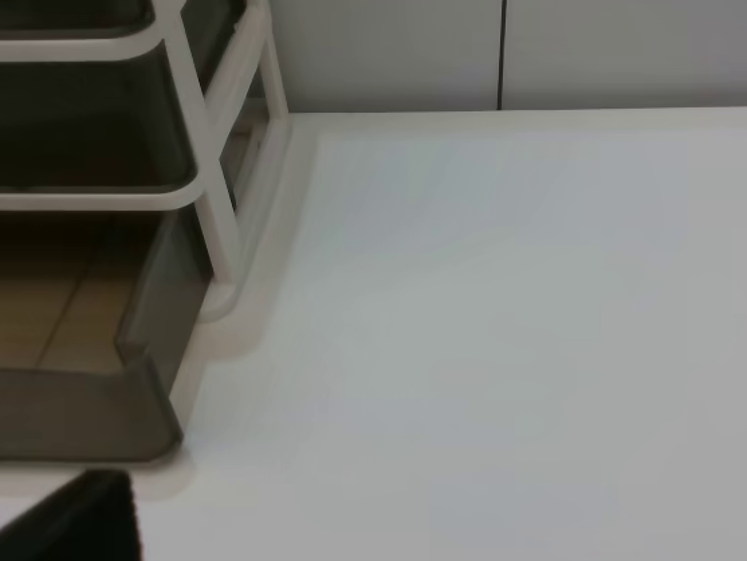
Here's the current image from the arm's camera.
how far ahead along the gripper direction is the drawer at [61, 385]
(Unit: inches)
10.1 in
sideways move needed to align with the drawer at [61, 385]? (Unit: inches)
left 7.2 in
